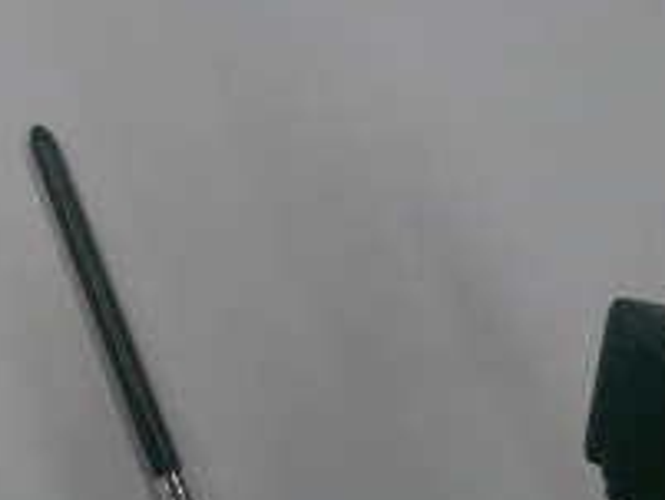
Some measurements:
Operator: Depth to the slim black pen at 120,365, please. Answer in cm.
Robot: Approximately 18 centimeters
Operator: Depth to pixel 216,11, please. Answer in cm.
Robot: Approximately 23 centimeters
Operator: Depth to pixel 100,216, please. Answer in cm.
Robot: Approximately 19 centimeters
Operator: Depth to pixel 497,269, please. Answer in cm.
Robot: Approximately 22 centimeters
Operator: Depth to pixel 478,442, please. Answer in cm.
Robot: Approximately 20 centimeters
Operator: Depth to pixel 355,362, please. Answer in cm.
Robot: Approximately 20 centimeters
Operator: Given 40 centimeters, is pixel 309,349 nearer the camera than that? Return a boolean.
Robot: True
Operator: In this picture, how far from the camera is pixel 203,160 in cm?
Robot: Approximately 21 centimeters
